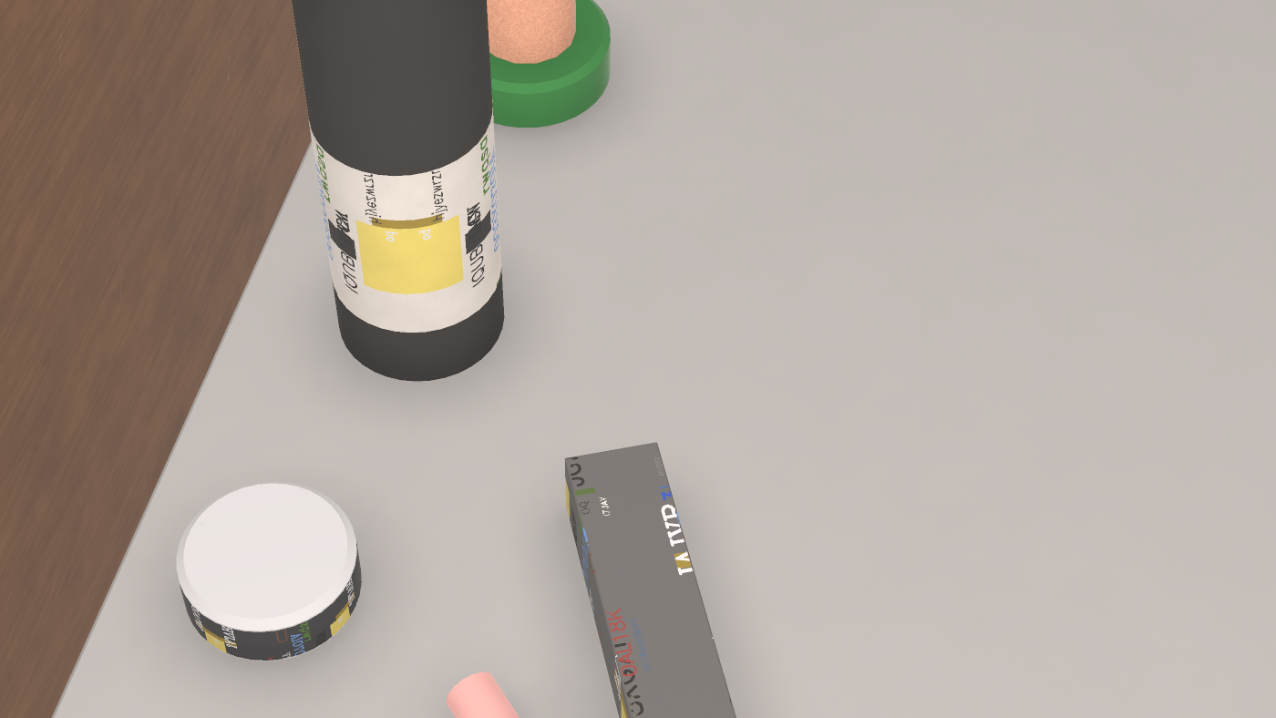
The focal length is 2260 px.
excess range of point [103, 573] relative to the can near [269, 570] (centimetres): 78.2
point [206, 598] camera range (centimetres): 105.0
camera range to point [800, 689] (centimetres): 106.3
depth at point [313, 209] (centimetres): 125.2
